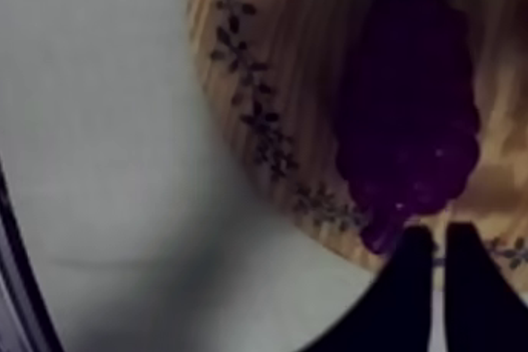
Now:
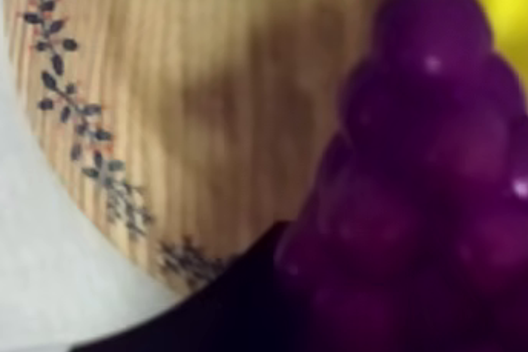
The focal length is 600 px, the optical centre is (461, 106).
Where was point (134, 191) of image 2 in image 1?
[284, 140]
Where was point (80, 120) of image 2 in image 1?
[246, 74]
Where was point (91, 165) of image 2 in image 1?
[249, 113]
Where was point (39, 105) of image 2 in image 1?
[209, 55]
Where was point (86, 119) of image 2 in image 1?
[252, 73]
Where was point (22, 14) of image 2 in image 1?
out of view
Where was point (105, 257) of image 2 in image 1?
[236, 190]
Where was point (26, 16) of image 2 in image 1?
out of view
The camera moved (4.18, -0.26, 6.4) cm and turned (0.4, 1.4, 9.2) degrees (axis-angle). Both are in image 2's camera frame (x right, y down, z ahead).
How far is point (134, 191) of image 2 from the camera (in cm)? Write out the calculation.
Match in image 1: (284, 140)
Lens distortion: too large to triangulate
Depth by eye ≈ 21.0 cm
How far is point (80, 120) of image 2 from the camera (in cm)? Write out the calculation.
Match in image 1: (246, 74)
Lens distortion: too large to triangulate
Depth by eye ≈ 20.1 cm
